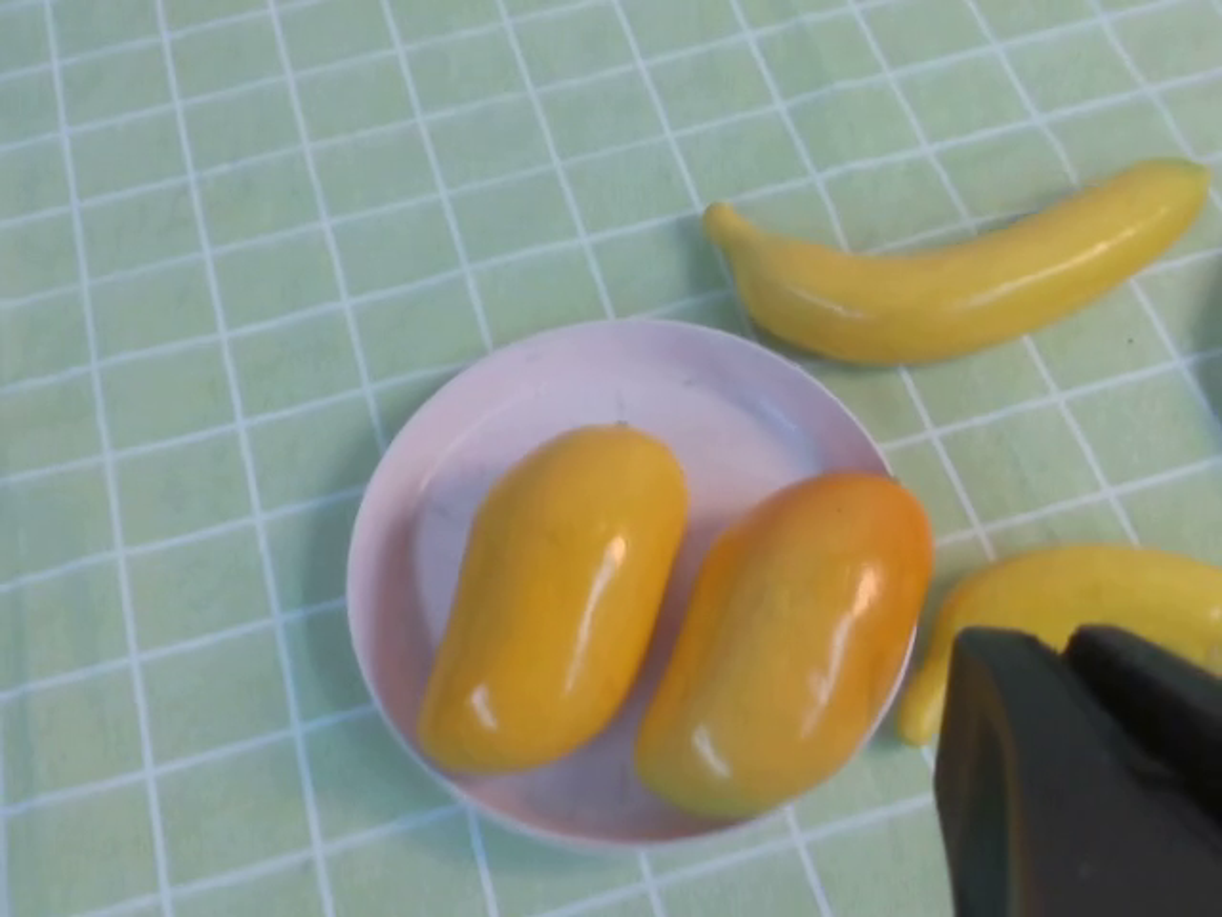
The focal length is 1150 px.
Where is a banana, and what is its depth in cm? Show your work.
Location: (951, 300)
Endpoints: (740, 290), (1167, 247)
Apparent span = √((1167 − 740)² + (290 − 247)²) = 429 px
Real span ≈ 15.4 cm
Distance from the camera = focal length × real span ÷ apparent span = 1150 × 15.4 ÷ 429 = 41.3 cm
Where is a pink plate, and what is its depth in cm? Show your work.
Location: (749, 425)
Endpoints: (482, 812), (693, 325)
Apparent span = √((693 − 482)² + (812 − 325)²) = 531 px
Real span ≈ 18.4 cm
Distance from the camera = focal length × real span ÷ apparent span = 1150 × 18.4 ÷ 531 = 39.8 cm
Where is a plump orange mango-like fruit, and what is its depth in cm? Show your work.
Location: (812, 587)
Endpoints: (726, 816), (854, 475)
Apparent span = √((854 − 726)² + (816 − 475)²) = 364 px
Real span ≈ 10.9 cm
Distance from the camera = focal length × real span ÷ apparent span = 1150 × 10.9 ÷ 364 = 34.4 cm
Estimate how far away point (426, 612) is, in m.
0.396
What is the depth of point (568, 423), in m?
0.426
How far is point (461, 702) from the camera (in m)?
0.340
